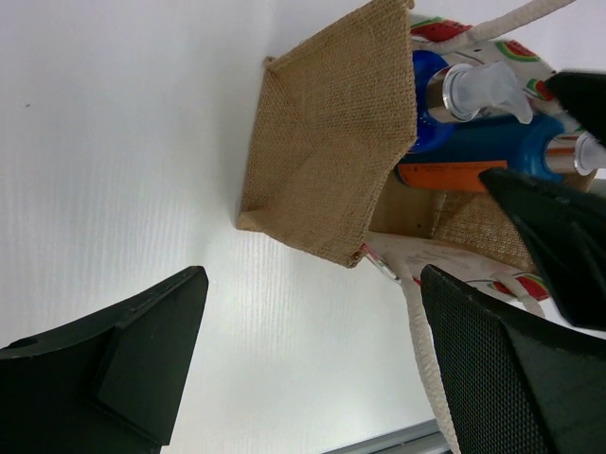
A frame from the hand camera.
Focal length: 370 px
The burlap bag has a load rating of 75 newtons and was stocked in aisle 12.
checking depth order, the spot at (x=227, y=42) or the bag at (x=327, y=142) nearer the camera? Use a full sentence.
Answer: Of the spot at (x=227, y=42) and the bag at (x=327, y=142), the lower depth value goes to the bag at (x=327, y=142).
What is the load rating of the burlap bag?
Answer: The burlap bag has a load rating of 75 newtons.
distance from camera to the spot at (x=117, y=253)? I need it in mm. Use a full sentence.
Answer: From the lens, the spot at (x=117, y=253) is about 262 millimetres away.
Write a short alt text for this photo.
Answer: A robot gripper hovers over an open woven bag holding bottles on a white surface.
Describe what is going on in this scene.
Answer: A burlap bag with a watermelon print and pale rope handles lies open on a white surface, with blue bottles with silver collars inside it. Black gripper parts reach into view from the bottom corners and the right side.
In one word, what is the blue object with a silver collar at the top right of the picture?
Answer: Bottle
